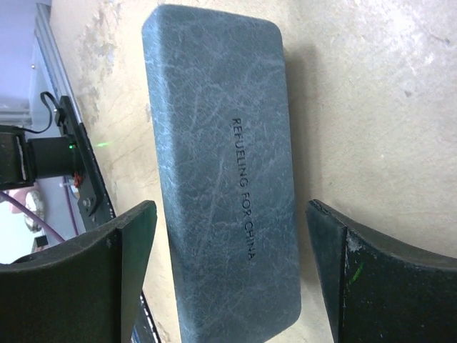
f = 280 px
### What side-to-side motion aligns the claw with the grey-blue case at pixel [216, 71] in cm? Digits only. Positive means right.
-0.6

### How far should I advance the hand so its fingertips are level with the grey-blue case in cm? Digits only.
2.7

